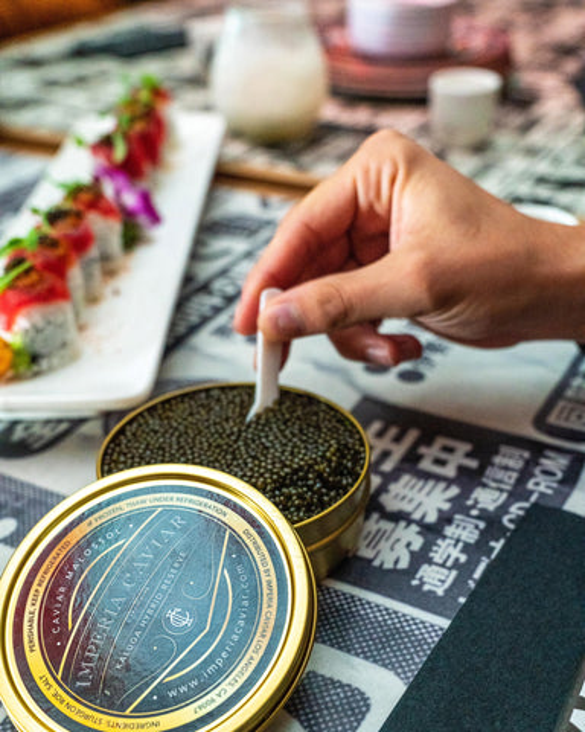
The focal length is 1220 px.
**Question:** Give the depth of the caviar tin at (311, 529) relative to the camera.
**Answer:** 0.445 m.

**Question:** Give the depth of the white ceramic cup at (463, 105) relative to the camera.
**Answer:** 0.788 m.

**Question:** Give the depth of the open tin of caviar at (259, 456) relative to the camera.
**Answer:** 0.473 m.

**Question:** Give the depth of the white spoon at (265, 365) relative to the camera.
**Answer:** 0.502 m.

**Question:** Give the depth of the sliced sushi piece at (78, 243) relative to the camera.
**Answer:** 0.632 m.

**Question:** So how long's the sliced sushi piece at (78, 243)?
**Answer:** 0.051 m.

